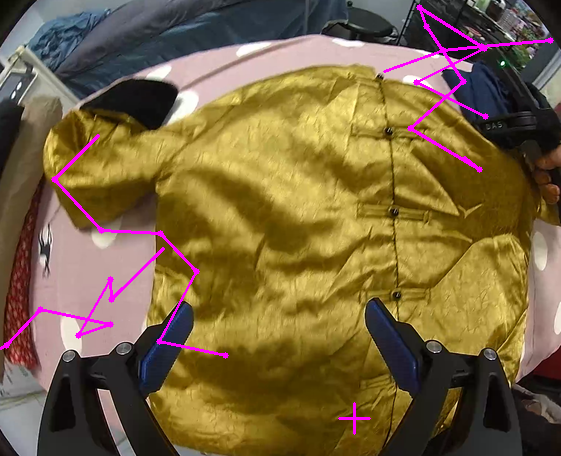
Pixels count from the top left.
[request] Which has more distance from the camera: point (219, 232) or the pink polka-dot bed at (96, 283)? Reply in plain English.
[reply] Of the pair the pink polka-dot bed at (96, 283) and point (219, 232), the one farther out is the pink polka-dot bed at (96, 283).
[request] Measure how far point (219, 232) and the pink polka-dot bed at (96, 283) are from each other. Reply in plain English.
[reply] Measured point to point, point (219, 232) and the pink polka-dot bed at (96, 283) are 0.256 m apart.
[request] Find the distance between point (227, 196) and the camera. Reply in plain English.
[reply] The distance from the camera to point (227, 196) is 0.215 m.
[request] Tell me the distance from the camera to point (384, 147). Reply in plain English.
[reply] The camera sees point (384, 147) at a depth of 0.214 m.
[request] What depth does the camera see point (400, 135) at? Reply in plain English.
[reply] The scene depth at point (400, 135) is 0.212 m.
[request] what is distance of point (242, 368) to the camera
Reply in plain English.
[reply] Point (242, 368) appears at a camera distance of 0.190 m.
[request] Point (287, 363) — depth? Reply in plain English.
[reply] Point (287, 363) appears at a camera distance of 0.192 m.
